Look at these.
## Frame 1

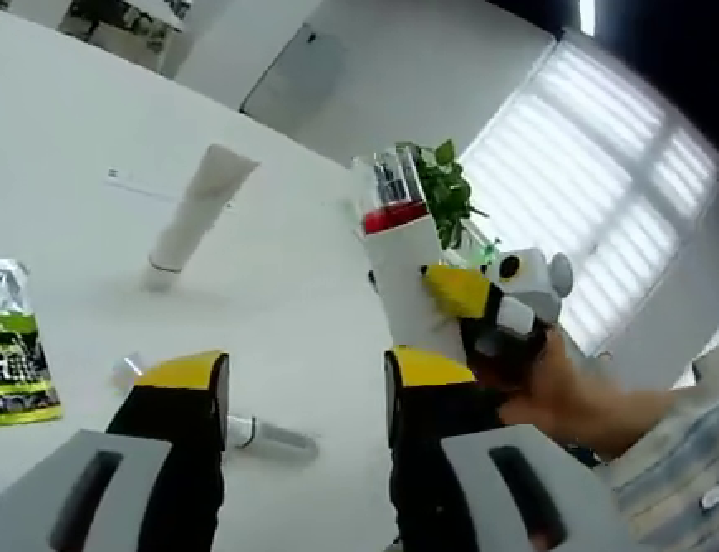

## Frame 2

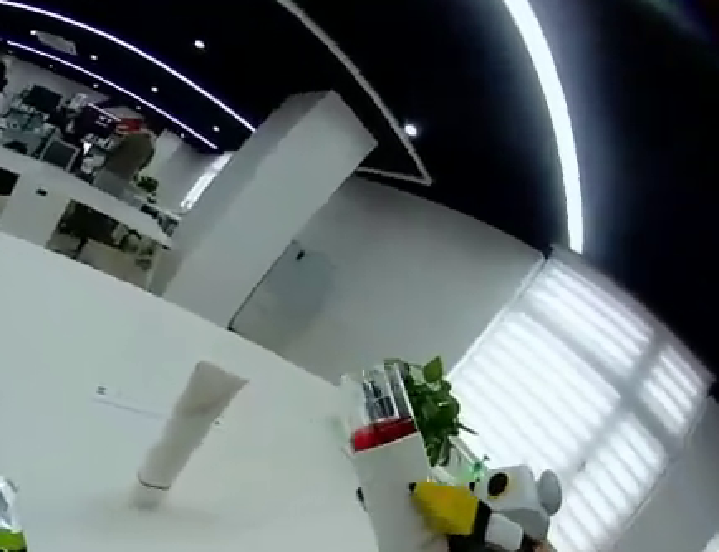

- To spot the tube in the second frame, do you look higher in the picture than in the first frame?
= no
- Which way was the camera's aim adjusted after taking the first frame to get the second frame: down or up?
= up
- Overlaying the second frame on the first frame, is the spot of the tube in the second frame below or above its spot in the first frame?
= below
